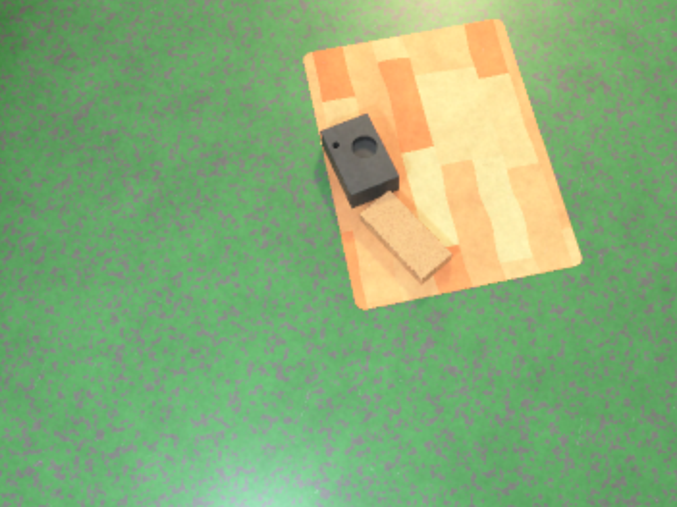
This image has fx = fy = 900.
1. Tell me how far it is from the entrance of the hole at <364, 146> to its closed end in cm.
1.2
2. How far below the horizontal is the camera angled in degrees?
68
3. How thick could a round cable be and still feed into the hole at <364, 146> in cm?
3.4
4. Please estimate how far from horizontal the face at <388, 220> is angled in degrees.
0
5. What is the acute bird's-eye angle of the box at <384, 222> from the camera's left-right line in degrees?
50
